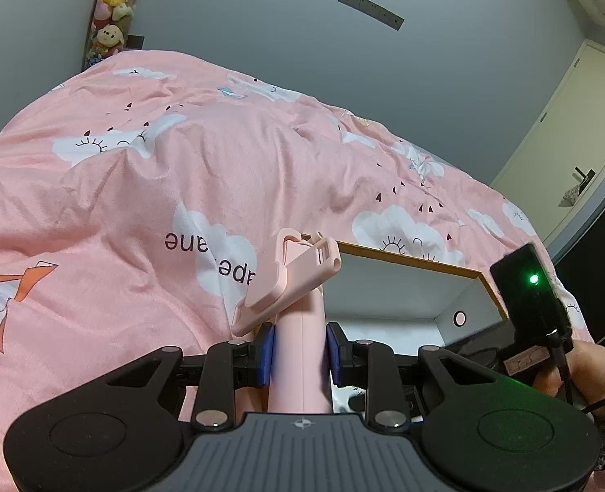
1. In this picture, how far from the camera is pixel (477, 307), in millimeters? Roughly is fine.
371mm
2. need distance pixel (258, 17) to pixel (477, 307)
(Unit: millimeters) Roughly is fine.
1855mm
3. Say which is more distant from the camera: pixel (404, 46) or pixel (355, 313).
pixel (404, 46)
